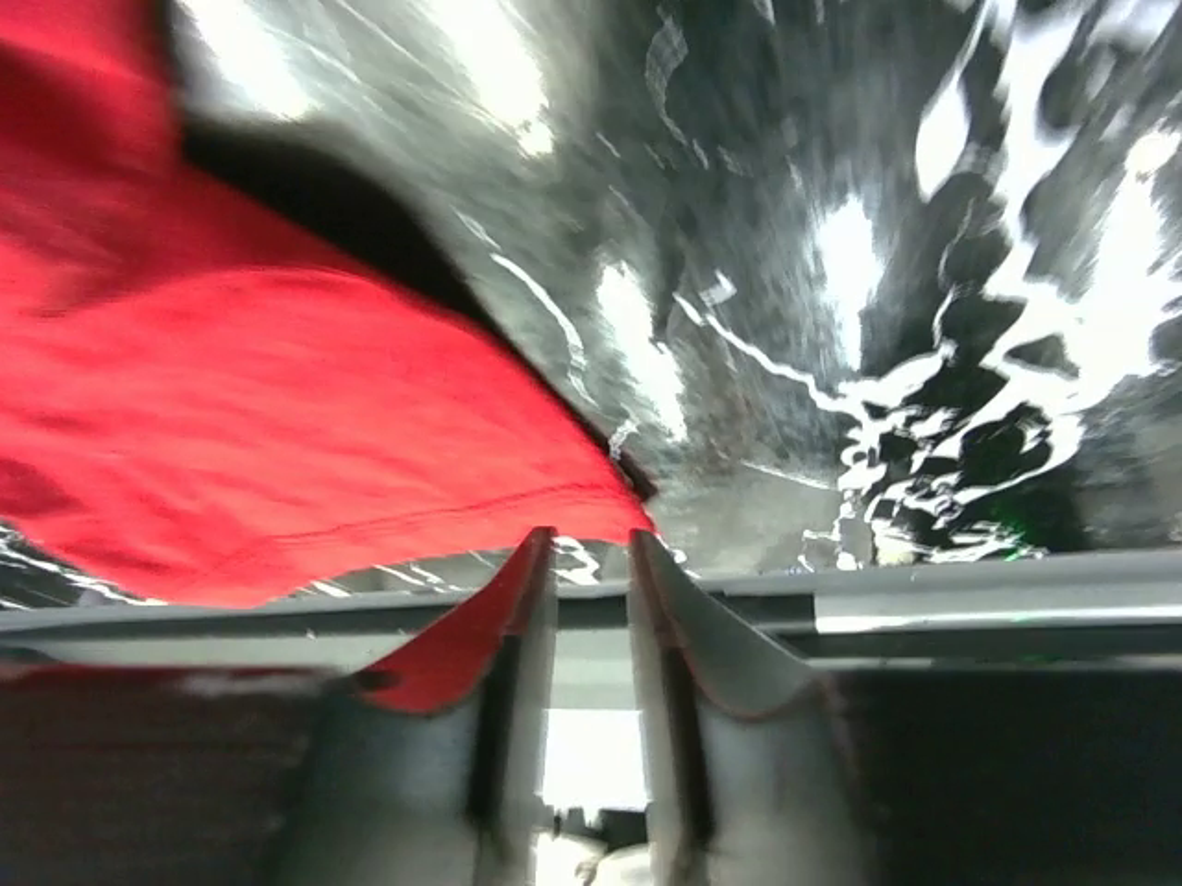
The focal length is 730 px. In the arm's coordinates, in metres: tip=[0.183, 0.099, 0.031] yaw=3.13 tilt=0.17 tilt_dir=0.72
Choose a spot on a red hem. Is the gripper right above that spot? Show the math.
Red hem: pixel (466, 526)
Spot straight below the gripper: (605, 431)
Error right in the image ≈ -0.040 m
Error up in the image ≈ -0.051 m
Image right, in the arm's axes = (cos(yaw), sin(yaw)) = (cos(3.13), sin(3.13)) = (-1.000, 0.012)
Image up, in the arm's axes = (-sin(yaw), cos(yaw)) = (-0.012, -1.000)
Move = error right * image right + error up * image up = -0.040 * (-1.000, 0.012) + (-0.051) * (-0.012, -1.000) = (0.041, 0.051) m
New position = tip + move = (0.183, 0.099) + (0.041, 0.051) = (0.224, 0.150) m
Distance to move = sqrt(0.041^2 + 0.051^2) = 0.065 m
Lined up (within 0.02 m)? 0.065 >= 0.02, so no
